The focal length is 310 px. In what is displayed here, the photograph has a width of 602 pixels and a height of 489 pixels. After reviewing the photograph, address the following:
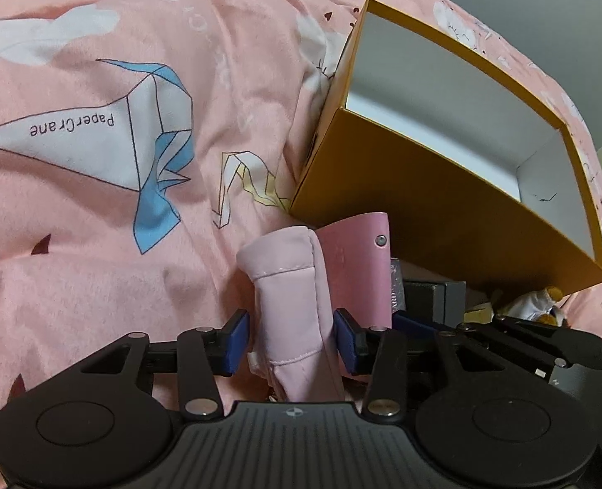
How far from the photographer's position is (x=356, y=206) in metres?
0.211

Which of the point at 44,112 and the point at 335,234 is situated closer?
the point at 44,112

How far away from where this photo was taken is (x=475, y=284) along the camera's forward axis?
259 millimetres

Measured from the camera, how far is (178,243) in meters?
0.165

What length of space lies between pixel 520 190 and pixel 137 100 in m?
0.447

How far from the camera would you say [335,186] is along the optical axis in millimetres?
198

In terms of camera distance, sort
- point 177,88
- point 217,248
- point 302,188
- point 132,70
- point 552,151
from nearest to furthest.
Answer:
point 132,70
point 177,88
point 217,248
point 302,188
point 552,151

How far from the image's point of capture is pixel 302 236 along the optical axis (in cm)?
14.2

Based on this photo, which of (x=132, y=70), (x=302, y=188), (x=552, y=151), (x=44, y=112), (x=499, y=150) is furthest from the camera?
(x=499, y=150)

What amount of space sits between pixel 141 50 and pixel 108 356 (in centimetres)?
16.0

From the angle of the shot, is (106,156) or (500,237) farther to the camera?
(500,237)

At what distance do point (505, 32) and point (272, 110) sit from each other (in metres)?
1.727

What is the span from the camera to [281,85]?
24.9 cm

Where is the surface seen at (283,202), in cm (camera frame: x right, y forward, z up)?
(-1.4, 24.5, 3.3)

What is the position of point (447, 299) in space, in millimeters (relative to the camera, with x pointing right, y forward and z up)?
(96, 186, -36)

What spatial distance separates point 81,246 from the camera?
0.120m

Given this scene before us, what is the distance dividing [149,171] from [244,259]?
0.071m

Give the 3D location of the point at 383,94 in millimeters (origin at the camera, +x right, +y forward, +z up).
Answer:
(103, 342, 184)

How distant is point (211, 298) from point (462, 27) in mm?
856

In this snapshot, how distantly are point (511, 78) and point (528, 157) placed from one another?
0.444 feet

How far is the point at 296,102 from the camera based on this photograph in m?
0.258

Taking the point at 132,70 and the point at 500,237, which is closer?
the point at 132,70

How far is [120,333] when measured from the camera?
108 mm
